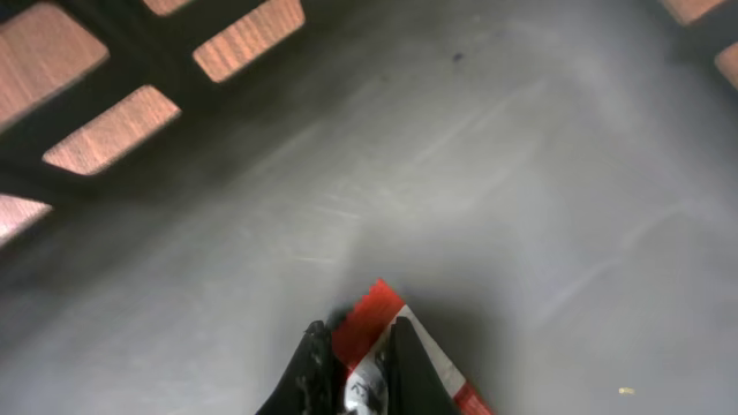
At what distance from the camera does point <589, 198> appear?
10.4 centimetres
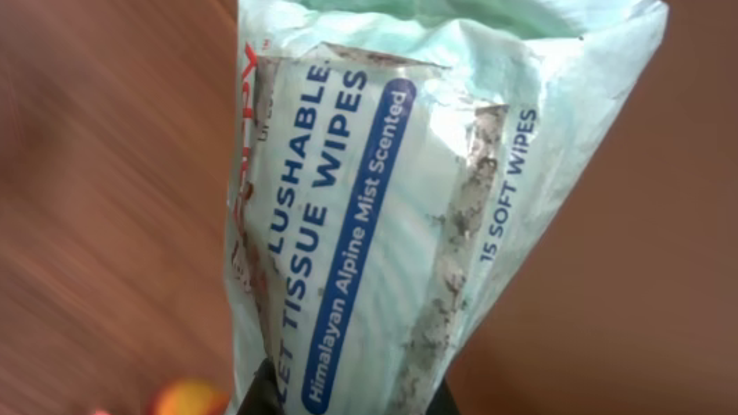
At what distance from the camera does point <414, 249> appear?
7.0 centimetres
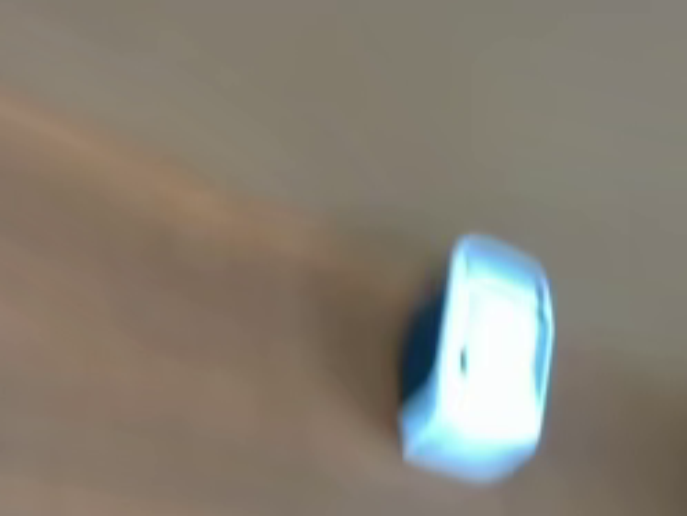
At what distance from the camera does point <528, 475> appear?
64.6 centimetres
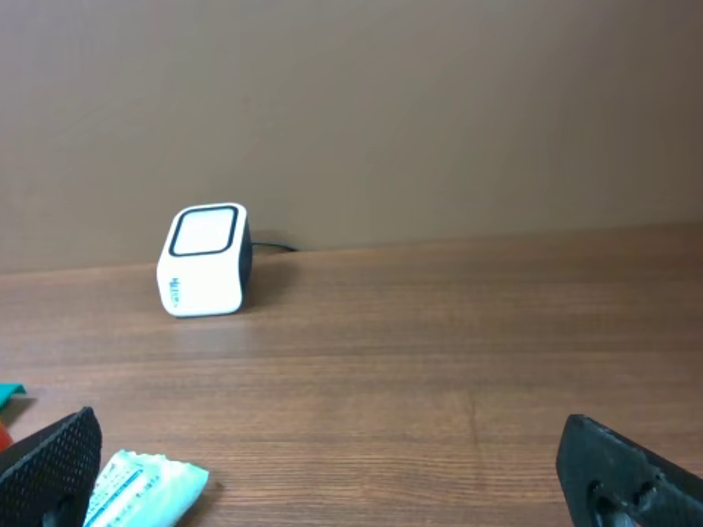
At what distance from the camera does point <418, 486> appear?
29.7 centimetres
